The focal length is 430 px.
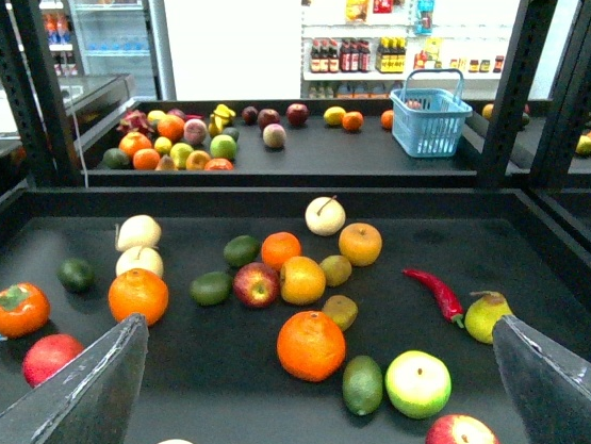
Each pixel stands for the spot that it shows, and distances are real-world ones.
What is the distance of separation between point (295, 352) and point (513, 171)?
0.819 metres

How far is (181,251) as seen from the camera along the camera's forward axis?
3.005 feet

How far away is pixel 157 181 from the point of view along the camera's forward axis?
1113mm

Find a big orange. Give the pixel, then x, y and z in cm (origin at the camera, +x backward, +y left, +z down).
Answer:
(311, 345), at (-58.1, -2.2, 17.1)

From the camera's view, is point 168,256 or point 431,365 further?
point 168,256

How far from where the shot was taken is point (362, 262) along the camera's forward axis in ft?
2.810

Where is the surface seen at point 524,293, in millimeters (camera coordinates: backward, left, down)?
(-792, -425, 133)

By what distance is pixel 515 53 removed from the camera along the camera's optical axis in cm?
91.2

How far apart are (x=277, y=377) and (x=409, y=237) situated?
19.19 inches

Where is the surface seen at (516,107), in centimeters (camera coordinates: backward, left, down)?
(-96.8, -49.7, -25.8)

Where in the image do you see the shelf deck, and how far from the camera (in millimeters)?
(218, 399), 583 millimeters

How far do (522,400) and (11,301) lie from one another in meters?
0.757

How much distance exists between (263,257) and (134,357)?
0.756 metres

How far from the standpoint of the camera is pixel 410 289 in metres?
0.801

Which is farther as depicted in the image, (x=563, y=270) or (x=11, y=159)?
(x=11, y=159)

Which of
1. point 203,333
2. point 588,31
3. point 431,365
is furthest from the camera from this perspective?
point 588,31

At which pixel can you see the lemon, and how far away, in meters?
(334, 116), 1.796 meters

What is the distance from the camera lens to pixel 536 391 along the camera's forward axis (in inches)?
3.49

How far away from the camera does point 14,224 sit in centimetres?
96.7

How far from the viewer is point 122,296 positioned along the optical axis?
2.187ft
